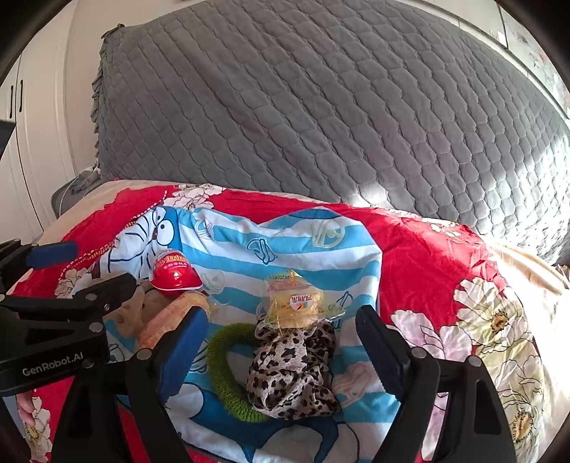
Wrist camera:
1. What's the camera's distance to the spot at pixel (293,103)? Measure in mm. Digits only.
362
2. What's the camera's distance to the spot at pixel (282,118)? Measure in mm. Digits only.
382
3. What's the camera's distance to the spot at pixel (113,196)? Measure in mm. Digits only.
401
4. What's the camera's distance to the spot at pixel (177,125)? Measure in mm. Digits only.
418
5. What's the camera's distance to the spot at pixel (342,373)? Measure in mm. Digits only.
128
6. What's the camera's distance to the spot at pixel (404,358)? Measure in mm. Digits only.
69
